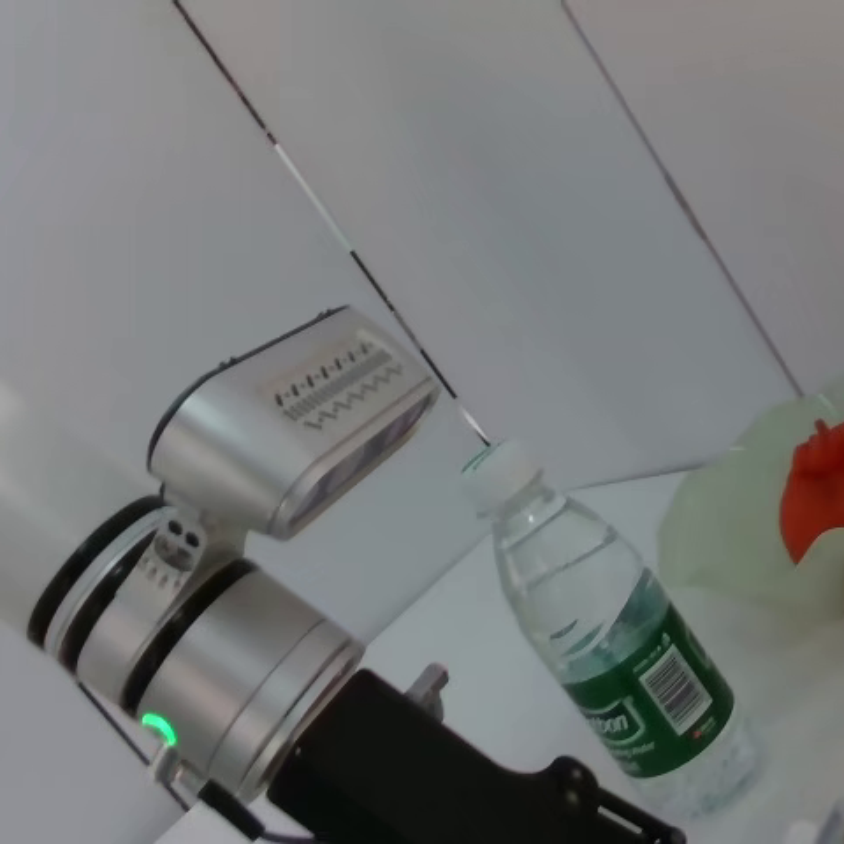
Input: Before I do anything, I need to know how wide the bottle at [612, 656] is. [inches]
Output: 2.3
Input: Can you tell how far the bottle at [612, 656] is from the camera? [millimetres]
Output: 433
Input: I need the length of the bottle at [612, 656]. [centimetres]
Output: 17.9
